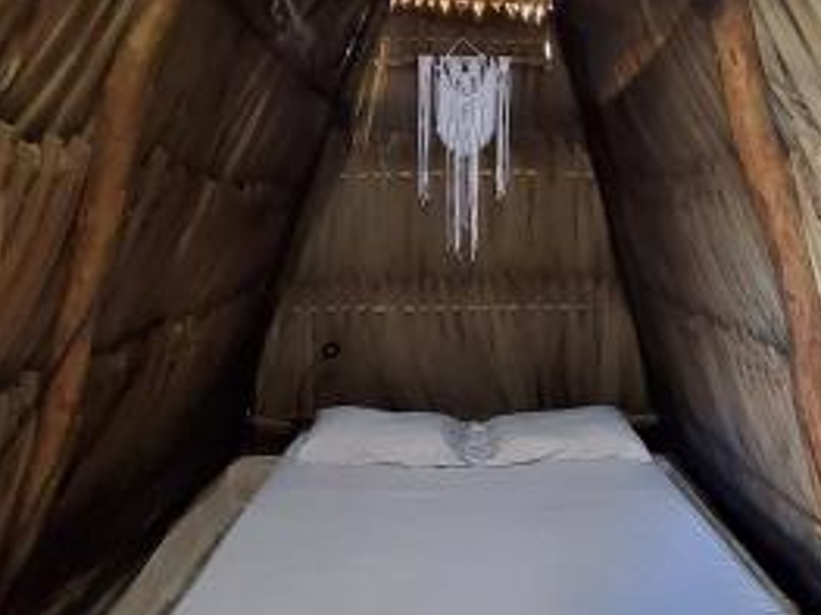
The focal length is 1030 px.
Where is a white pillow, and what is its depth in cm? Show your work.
Location: (382, 438)
Edge pixels: (301, 438), (460, 441)
Span in the image = √((460 − 301)² + (441 − 438)²) = 159 px
True span ≈ 52.8 cm
Depth = focal length × true span / span in the image = 1030 × 52.8 / 159 = 342.0 cm
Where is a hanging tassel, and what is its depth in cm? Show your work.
Location: (463, 135)
Edge pixels: (463, 57), (463, 257)
Span in the image = 257 − 57 = 200 px
True span ≈ 68.4 cm
Depth = focal length × true span / span in the image = 1030 × 68.4 / 200 = 352.3 cm
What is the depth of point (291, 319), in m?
3.831
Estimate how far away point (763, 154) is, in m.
2.000
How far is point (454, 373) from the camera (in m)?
3.887
